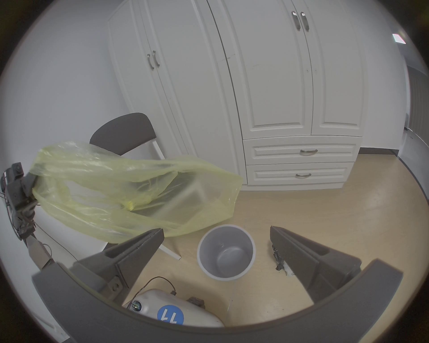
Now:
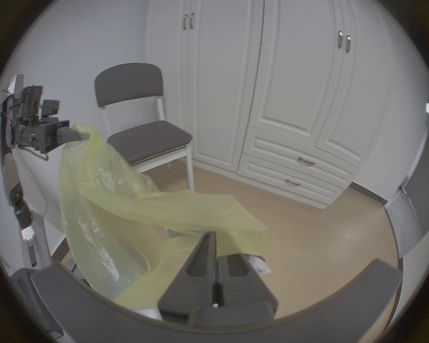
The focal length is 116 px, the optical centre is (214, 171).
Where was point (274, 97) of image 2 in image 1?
[257, 105]
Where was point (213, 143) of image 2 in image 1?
[217, 165]
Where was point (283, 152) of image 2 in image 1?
[284, 151]
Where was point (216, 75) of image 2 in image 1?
[197, 104]
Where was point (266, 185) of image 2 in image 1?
[279, 186]
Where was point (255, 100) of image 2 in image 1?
[240, 114]
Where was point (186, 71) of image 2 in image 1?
[169, 108]
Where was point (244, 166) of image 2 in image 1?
[252, 176]
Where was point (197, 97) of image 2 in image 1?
[187, 129]
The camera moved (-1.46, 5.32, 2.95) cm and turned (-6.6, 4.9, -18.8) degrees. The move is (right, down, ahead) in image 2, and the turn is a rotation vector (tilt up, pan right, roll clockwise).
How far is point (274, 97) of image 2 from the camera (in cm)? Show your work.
Match in image 1: (257, 105)
Lens distortion: too large to triangulate
Depth ≈ 47.5 cm
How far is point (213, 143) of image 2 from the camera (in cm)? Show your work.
Match in image 1: (217, 165)
Lens distortion: small
With the camera's turn undone = (217, 165) rotated by (6.6, -4.9, 18.8) degrees = (211, 151)
Shift in y = 151 - 143 = 8 px, too small to triangulate
Depth ≈ 79.6 cm
